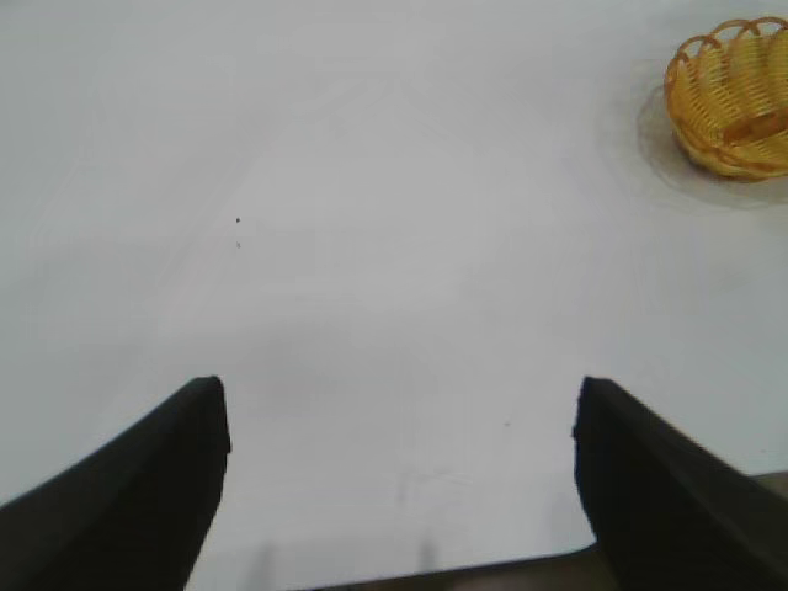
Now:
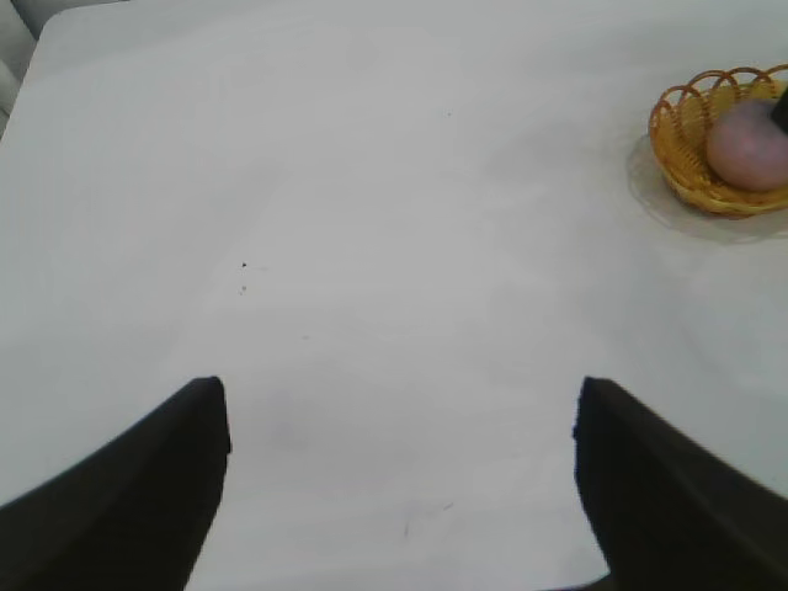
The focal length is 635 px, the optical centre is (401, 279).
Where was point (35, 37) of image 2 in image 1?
out of view
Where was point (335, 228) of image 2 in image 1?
[332, 182]
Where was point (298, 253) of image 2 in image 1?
[293, 208]
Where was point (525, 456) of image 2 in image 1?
[520, 425]
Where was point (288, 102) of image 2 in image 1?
[283, 41]
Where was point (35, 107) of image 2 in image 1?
[12, 40]
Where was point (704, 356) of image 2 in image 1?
[705, 326]
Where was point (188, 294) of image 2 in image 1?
[180, 250]
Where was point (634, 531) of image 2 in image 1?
on the gripper
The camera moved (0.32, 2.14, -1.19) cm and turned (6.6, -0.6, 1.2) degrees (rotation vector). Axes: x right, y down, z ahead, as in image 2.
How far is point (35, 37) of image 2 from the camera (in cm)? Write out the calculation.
Match in image 1: out of view, so can't triangulate
Estimated depth: about 67.7 cm
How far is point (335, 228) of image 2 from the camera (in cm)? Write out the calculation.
Match in image 1: (332, 182)
Lens distortion: small
Without the rotation = (332, 182) rotated by (-6.6, 0.6, -1.2) degrees = (338, 257)
Parallax in y = 257 - 228 = 29 px
Pixels from centre = 257 - 279 = -22 px
Depth = (focal length * move down - pixels from centre * move ahead) / parallax = (635 * 2.14 - (-22) * (-1.19)) / 29 = (1358.9 - 26.18) / 29 = 1332.72 / 29 = 46.0 cm
